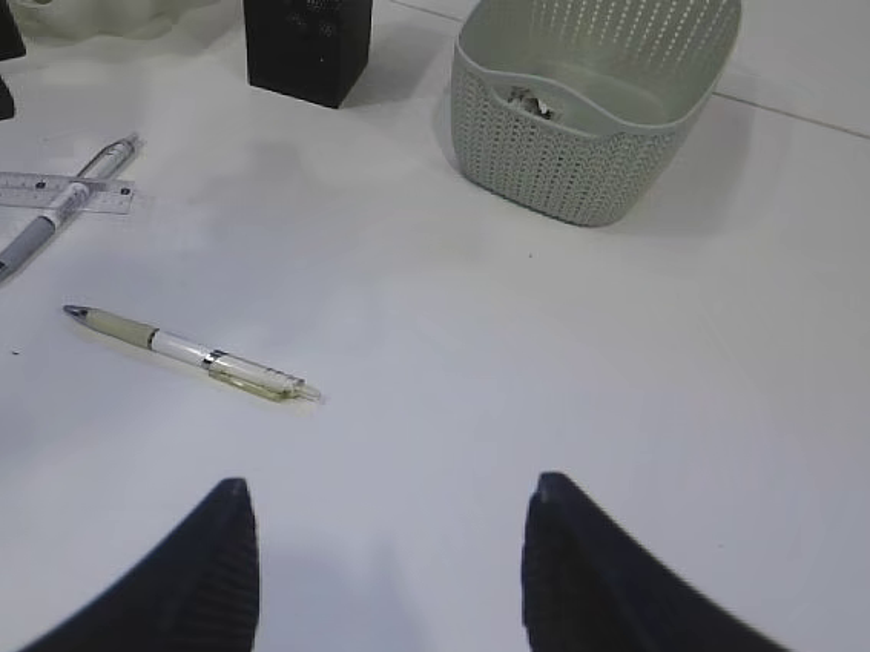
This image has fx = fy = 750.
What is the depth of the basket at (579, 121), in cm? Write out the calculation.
Physical size ≈ 14.7 cm
Edges: (451, 113), (698, 113)
Size in the image = 698 - 451 = 247 px
Distance = focal length × physical size / size in the image = 750 × 14.7 / 247 = 44.6 cm
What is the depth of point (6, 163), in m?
0.489
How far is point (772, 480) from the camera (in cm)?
39.3
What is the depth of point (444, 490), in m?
0.373
